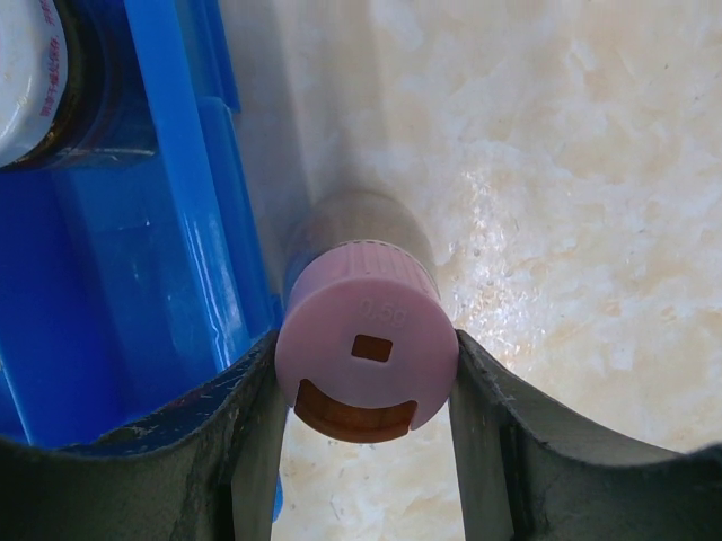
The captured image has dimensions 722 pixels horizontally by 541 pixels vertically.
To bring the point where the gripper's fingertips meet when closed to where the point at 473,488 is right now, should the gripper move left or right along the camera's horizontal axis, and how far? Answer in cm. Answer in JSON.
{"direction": "right", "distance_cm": 2.0}

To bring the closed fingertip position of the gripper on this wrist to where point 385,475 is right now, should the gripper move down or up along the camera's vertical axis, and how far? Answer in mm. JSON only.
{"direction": "down", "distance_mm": 85}

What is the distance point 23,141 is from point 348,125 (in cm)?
12.3

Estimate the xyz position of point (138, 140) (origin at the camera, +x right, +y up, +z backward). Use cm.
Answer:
(-8.1, 4.8, -18.2)

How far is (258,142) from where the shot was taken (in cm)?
21.6

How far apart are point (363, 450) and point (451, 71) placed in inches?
7.34

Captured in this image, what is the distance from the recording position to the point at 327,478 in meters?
0.253

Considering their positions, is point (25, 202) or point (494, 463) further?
point (25, 202)

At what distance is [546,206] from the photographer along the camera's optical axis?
220 mm

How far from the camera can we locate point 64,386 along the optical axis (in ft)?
0.652

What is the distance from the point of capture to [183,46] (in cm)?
13.0

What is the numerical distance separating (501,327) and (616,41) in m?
0.137

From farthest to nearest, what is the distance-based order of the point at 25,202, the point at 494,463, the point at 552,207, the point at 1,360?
the point at 552,207 > the point at 25,202 > the point at 1,360 > the point at 494,463

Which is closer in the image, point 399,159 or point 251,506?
point 251,506

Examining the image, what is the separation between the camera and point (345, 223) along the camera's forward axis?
223 millimetres

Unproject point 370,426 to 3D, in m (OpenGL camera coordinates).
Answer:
(0.002, -0.038, -0.119)

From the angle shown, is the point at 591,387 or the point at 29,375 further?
the point at 591,387

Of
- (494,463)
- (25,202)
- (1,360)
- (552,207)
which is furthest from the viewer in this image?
(552,207)

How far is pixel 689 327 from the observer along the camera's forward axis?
0.763ft

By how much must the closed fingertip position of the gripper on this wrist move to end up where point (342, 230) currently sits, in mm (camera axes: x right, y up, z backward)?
(-12, 40, -75)

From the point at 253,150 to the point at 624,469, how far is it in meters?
0.201

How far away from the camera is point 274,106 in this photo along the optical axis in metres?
0.212

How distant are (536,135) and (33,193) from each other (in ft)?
0.694

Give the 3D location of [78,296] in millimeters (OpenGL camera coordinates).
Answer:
(-124, -12, -219)

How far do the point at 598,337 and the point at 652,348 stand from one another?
0.029 metres

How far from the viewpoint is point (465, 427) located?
0.363 ft

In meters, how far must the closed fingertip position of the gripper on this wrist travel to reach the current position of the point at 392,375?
0.032
